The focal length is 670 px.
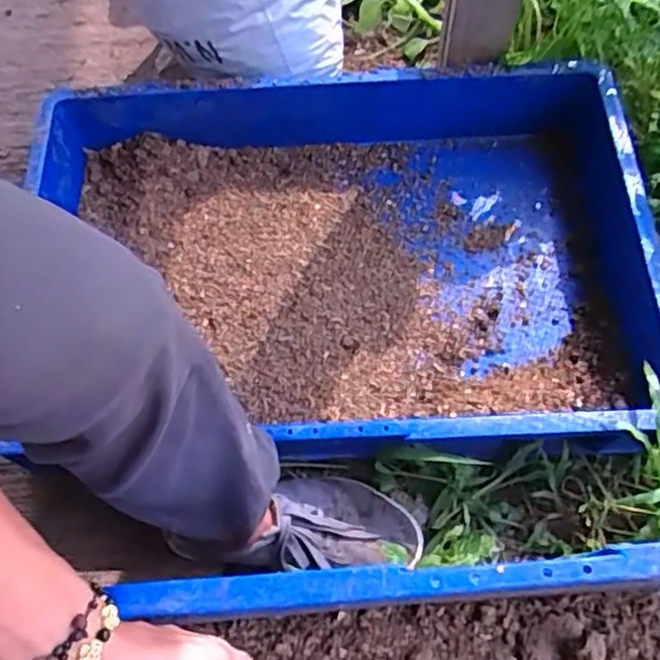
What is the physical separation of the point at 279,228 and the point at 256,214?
3.7 cm

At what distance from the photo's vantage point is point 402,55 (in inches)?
39.44

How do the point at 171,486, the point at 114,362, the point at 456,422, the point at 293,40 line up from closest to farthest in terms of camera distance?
the point at 114,362, the point at 171,486, the point at 456,422, the point at 293,40

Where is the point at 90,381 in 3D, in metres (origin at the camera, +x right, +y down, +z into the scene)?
(-0.109, 0.023, 0.308)

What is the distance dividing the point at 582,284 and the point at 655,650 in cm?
44.7

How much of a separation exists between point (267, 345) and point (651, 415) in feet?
1.355

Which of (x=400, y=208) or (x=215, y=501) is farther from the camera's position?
(x=400, y=208)

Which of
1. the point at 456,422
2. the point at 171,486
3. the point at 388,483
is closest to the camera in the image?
the point at 171,486

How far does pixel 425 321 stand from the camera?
80.9 centimetres

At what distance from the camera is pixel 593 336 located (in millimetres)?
788

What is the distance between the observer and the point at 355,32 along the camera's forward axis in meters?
1.025

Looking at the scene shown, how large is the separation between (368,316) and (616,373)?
287mm

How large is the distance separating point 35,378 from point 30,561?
7.6cm

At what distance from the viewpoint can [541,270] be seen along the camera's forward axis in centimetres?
83.5

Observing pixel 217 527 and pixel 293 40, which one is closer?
pixel 217 527

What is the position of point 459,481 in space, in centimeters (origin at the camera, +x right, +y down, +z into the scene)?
(13.6, 16.0, 71.8)

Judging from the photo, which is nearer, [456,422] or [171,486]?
[171,486]

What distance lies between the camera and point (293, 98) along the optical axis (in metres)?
0.845

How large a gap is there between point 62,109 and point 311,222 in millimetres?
343

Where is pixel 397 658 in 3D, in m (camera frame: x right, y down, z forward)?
(0.046, 0.224, 0.468)

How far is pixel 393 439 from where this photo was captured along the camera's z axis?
2.164 ft

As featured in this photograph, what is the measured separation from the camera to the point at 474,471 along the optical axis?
0.716 m

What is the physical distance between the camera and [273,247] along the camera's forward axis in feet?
2.748
